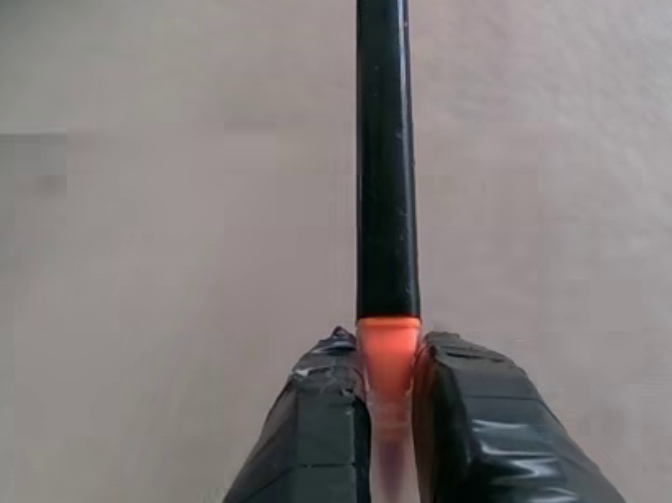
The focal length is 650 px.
Relative to the camera, point (321,456) sits at a depth of 6.5 centimetres.
Between point (403,237) and point (553,314), the one closer to the camera is point (403,237).
Point (553,314) and point (519,169) sit about 3.5 centimetres from each other.
Compared with point (303,462), point (519,169) is farther from the lens by 8.0 centimetres.
The distance between the lens and point (476,74) is 15.7 centimetres.
Point (553,53) lies at a distance from point (321,456) of about 12.5 centimetres.
Looking through the camera, point (553,53) is about 15.5 centimetres away.
Point (303,462) and point (403,237) are 4.4 centimetres apart.
